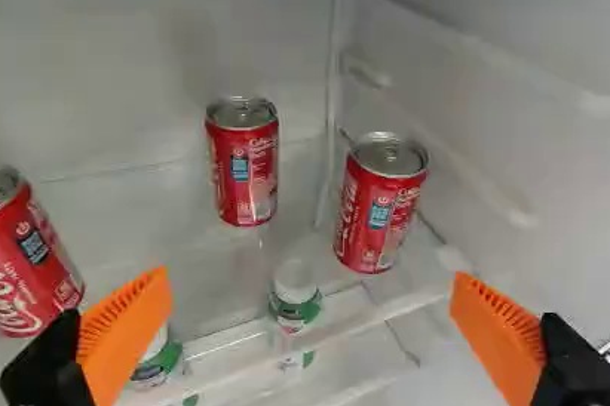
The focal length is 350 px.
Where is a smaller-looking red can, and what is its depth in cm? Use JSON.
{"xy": [239, 125], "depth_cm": 26.1}
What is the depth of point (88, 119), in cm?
34.8
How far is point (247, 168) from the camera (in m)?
0.277
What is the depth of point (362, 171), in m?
0.233
